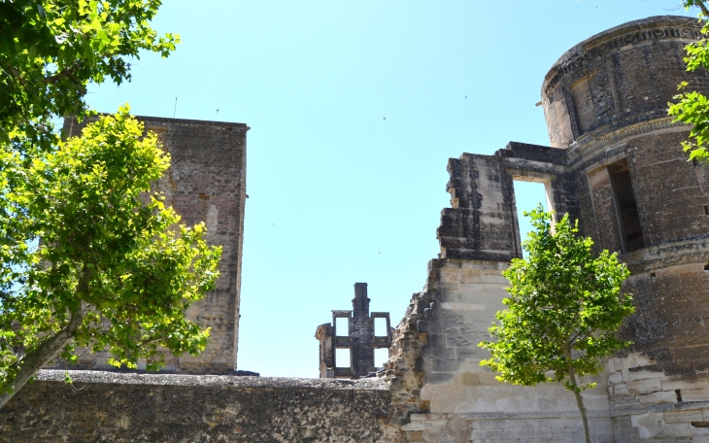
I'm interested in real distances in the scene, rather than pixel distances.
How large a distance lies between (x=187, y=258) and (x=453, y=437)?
17.7ft

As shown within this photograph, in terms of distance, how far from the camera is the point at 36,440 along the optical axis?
26.1 feet

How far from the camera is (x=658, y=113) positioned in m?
12.1

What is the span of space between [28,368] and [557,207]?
1030 cm

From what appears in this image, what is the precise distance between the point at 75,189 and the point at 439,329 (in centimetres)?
645

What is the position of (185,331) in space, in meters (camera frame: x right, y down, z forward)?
(-2.22, 1.45, 7.93)

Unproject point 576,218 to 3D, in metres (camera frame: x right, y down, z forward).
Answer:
(4.78, -0.07, 12.99)

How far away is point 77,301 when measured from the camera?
7.04 m

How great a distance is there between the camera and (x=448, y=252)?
1152 centimetres

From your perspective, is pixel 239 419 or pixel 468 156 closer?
pixel 239 419

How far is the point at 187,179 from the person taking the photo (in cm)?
1625

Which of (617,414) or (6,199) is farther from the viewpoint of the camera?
(617,414)

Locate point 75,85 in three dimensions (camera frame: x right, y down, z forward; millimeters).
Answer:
(-2882, -1409, 6223)

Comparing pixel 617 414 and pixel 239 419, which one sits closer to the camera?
pixel 239 419

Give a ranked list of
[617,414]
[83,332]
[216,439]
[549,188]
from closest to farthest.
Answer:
[83,332] → [216,439] → [617,414] → [549,188]

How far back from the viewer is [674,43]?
41.7 feet

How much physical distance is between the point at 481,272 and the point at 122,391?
665 cm

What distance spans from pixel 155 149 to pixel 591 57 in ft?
32.6

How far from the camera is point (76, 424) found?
26.7 feet

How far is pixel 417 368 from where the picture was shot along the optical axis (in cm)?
1028

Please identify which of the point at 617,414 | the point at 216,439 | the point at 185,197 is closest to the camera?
the point at 216,439

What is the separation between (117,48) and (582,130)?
10.3 meters

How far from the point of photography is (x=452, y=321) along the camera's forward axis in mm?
10938
